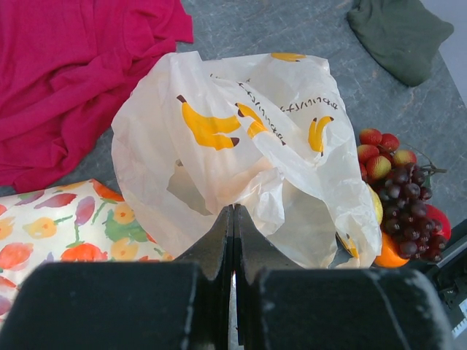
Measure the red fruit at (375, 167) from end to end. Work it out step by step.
True size ≈ 3.5 cm
Opposite edges: (367, 170), (390, 164)
Apparent size = sqrt((390 - 367)^2 + (170 - 164)^2) = 24 px
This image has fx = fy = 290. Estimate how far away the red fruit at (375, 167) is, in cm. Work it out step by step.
Distance = focal length * true size / apparent size = 290 * 3.5 / 24 = 42.3 cm
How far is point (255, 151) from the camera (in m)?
0.183
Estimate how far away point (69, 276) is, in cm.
3.3
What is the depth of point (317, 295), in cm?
3.2
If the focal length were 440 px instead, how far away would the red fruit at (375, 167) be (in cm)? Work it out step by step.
Distance = focal length * true size / apparent size = 440 * 3.5 / 24 = 64.2 cm
